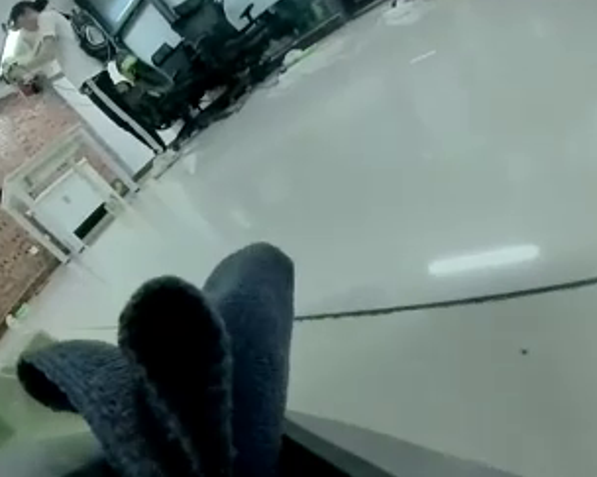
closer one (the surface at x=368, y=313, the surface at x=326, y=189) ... The surface at x=368, y=313.
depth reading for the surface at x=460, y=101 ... 10.8 in.
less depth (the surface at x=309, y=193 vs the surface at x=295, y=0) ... The surface at x=309, y=193.
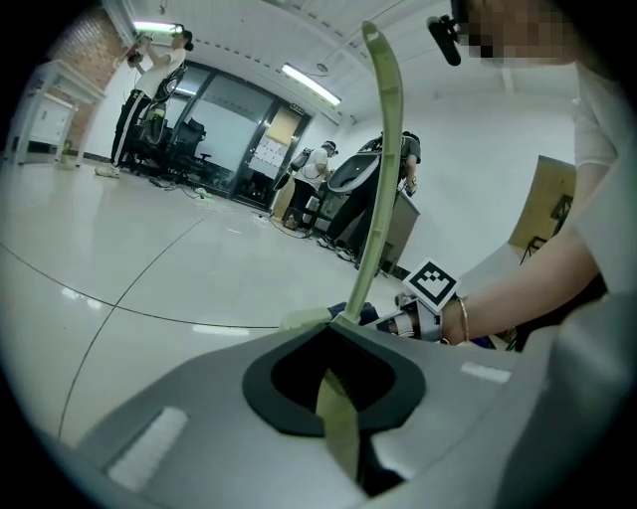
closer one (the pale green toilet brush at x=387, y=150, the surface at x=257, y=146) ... The pale green toilet brush at x=387, y=150.
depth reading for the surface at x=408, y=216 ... 53.3 in.
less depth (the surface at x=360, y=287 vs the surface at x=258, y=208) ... The surface at x=360, y=287.
